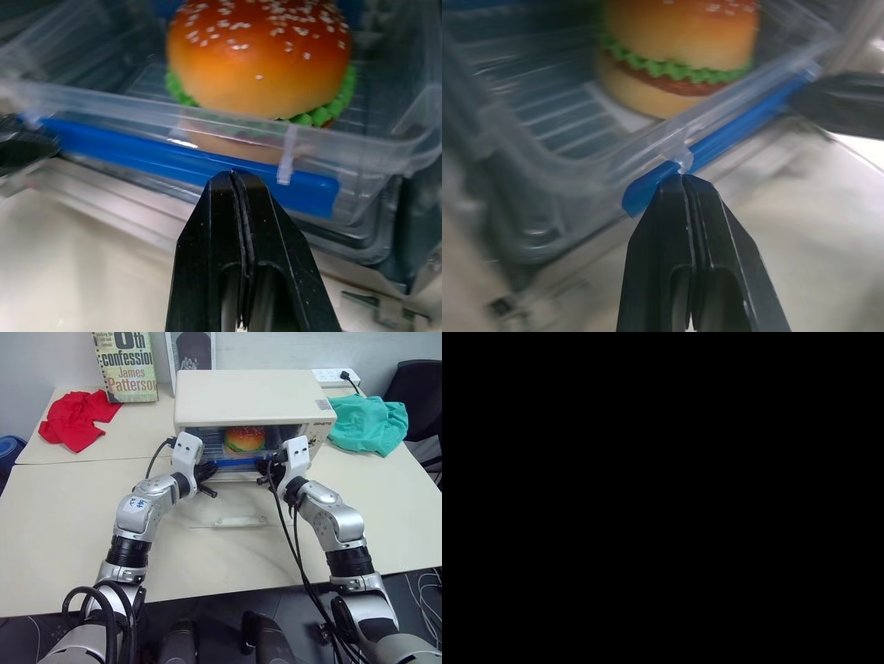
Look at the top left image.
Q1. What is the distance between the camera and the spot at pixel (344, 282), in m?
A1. about 0.13 m

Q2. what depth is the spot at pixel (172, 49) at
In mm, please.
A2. about 150 mm

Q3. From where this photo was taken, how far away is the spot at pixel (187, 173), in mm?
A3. about 150 mm

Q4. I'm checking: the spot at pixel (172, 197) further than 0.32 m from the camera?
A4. no

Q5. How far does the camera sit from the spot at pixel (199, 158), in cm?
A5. about 14 cm

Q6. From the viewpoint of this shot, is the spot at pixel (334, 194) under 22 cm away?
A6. yes

